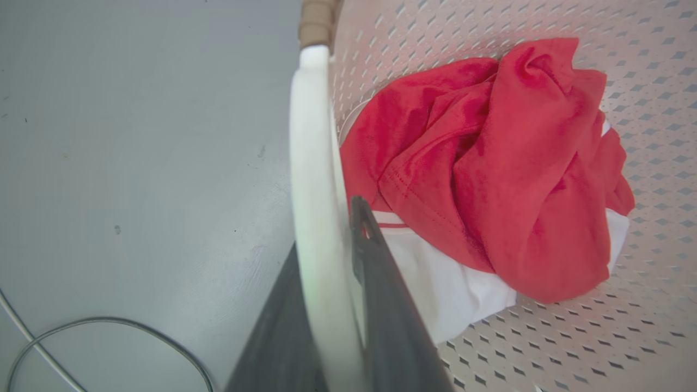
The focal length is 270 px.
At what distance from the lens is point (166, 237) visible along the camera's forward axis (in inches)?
11.39

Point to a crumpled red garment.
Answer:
(490, 164)
